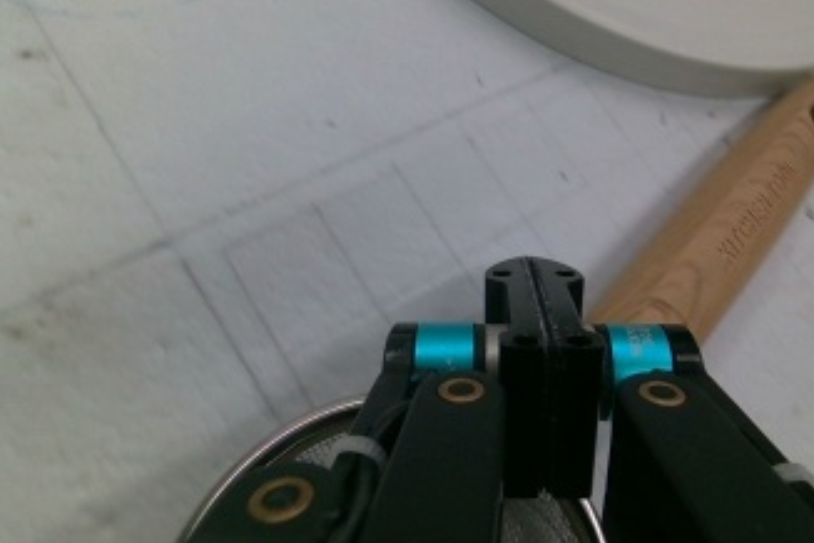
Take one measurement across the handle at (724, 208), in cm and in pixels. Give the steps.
Actual span ≈ 2.4 cm
Edges: (697, 186), (771, 248)
Span in pixels = √((771 − 697)² + (248 − 186)²) = 97 px
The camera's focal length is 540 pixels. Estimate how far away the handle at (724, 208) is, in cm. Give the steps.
Distance = focal length × actual span ÷ span in pixels = 540 × 2.4 ÷ 97 = 13.4 cm
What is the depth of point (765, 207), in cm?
13.3
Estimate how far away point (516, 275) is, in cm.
8.7
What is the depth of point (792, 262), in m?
0.142
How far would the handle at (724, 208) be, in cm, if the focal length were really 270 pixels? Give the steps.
Distance = focal length × actual span ÷ span in pixels = 270 × 2.4 ÷ 97 = 6.7 cm
